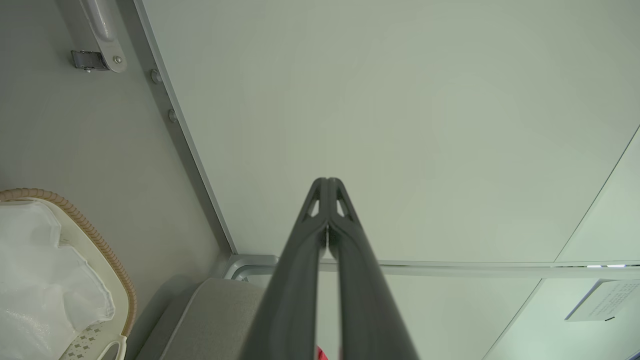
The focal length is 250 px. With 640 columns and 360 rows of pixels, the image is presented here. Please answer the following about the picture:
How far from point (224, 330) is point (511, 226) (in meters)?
0.826

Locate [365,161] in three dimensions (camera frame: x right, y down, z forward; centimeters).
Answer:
(11.8, -2.5, 65.3)

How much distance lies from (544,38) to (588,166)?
0.361 metres

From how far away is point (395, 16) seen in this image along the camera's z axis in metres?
0.465

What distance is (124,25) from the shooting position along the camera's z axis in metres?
0.538

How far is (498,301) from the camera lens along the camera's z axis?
92.1cm

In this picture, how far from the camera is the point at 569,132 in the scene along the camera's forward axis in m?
0.534

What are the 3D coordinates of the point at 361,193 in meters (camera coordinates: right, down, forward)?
(0.118, 0.066, 0.715)

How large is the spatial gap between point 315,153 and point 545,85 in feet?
1.725

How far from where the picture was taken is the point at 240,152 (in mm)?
678

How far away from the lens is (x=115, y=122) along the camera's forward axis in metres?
0.524

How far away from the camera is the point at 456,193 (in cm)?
66.7

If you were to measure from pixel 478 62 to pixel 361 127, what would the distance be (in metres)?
0.272

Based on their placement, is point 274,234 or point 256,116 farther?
point 274,234

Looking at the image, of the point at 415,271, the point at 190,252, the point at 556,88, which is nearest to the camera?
the point at 556,88

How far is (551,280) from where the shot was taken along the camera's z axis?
806mm

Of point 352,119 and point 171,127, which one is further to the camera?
point 171,127

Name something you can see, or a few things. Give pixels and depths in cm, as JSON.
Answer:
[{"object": "seat", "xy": [215, 320], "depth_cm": 55.9}, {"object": "pale wall panel", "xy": [400, 125], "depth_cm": 58.5}]
